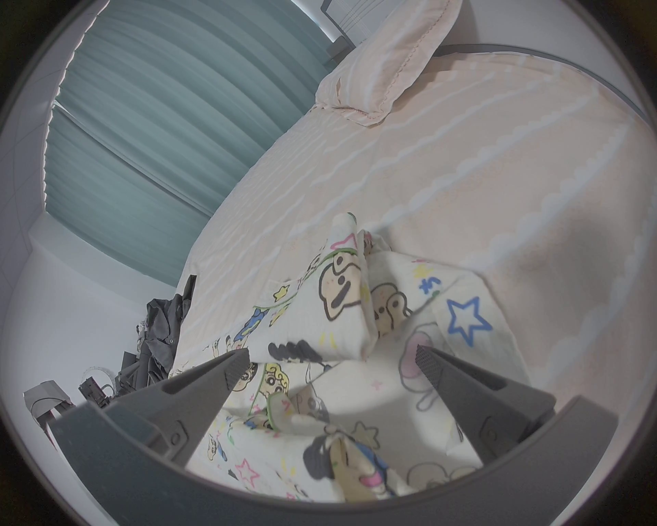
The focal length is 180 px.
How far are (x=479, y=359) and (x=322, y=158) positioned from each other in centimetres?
36.1

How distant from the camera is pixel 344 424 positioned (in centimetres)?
9.7

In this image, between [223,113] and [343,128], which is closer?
[343,128]

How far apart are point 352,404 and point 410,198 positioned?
0.17 m

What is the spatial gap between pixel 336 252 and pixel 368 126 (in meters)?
0.29

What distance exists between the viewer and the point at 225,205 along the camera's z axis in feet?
3.15

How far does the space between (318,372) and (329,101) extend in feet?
2.24

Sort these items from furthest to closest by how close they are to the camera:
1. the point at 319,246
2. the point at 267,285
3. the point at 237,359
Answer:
the point at 267,285
the point at 319,246
the point at 237,359

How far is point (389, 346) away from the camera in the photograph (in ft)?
0.34

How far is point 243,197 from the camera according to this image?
0.67 metres

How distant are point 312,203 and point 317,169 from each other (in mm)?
95

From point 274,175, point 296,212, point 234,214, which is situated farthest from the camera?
point 234,214

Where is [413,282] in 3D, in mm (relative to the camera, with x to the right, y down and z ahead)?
(50, 11, 97)

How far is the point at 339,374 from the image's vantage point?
0.383 feet

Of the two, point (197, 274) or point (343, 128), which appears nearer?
point (343, 128)

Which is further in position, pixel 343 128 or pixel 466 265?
pixel 343 128

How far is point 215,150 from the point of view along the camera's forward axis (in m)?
1.11

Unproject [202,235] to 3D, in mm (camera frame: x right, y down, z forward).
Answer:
(-953, -214, 1163)

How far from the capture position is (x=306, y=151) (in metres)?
0.40

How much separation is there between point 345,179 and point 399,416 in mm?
251

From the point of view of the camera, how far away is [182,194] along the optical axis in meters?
1.27

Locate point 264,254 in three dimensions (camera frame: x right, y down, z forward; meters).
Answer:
(-0.105, -0.014, 0.281)

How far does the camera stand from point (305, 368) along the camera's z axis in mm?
131
